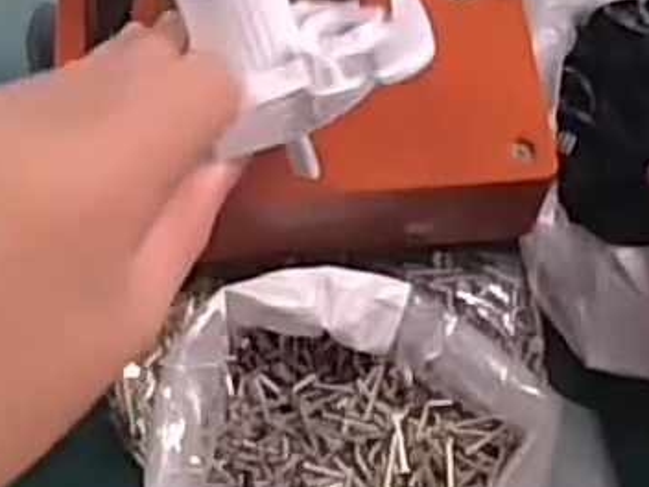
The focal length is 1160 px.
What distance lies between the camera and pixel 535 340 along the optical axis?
386 mm

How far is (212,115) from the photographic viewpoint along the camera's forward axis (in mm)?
257

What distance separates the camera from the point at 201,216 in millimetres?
279

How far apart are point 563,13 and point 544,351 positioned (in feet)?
0.395

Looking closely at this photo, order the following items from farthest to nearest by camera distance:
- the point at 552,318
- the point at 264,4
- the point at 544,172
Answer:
the point at 552,318 → the point at 544,172 → the point at 264,4

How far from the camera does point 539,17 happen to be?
41.0cm

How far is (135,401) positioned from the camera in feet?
1.236

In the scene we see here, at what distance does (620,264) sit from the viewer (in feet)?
1.202

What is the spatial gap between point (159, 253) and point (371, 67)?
6.6 cm

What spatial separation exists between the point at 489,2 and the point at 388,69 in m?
0.113

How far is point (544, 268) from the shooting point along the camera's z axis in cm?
38.7

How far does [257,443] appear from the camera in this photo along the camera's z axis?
37.8cm

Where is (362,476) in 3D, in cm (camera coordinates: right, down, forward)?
(1.2, 7.4, 37.4)

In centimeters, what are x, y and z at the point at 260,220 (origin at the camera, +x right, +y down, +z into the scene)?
(-2.1, -0.7, 37.7)

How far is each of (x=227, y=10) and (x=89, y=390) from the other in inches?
4.03

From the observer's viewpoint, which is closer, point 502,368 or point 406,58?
point 406,58

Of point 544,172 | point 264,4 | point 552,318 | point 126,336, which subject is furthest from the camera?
point 552,318

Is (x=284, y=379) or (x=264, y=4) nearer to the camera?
(x=264, y=4)

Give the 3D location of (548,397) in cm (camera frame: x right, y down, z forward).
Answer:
(6.9, 4.7, 36.5)

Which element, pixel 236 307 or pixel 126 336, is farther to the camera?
pixel 236 307

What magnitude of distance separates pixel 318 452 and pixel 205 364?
5.1 cm

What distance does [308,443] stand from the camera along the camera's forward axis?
1.246 ft
